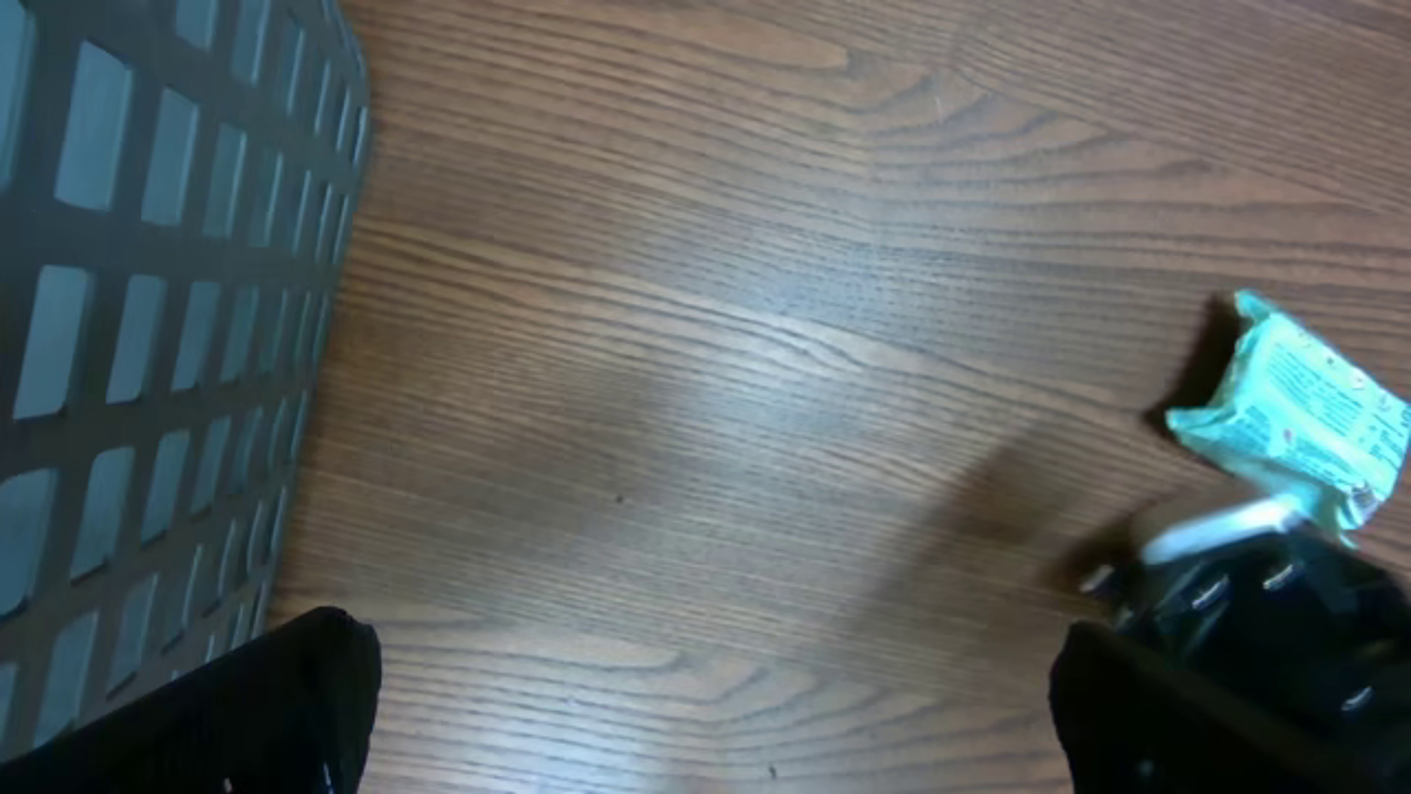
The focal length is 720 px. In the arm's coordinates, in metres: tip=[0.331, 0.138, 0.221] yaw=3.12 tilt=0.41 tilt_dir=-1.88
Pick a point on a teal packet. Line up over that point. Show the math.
Teal packet: pixel (1301, 428)
Spot straight below the gripper: (646, 440)
Error right in the image ≈ 0.305 m
Error up in the image ≈ 0.007 m
Image right, in the arm's axes = (cos(yaw), sin(yaw)) = (cos(3.12), sin(3.12)) = (-1.000, 0.022)
Image up, in the arm's axes = (-sin(yaw), cos(yaw)) = (-0.022, -1.000)
Move = error right × image right + error up × image up = 0.305 × (-1.000, 0.022) + 0.007 × (-0.022, -1.000) = (-0.305, 0.000) m
Target = tip + move = (0.331, 0.138) + (-0.305, 0.000) = (0.026, 0.138) m
Length of the move = √((-0.305)² + 0.000²) = 0.305 m
Lined up to begin with (within 0.02 m)? 0.305 ≥ 0.02, so no
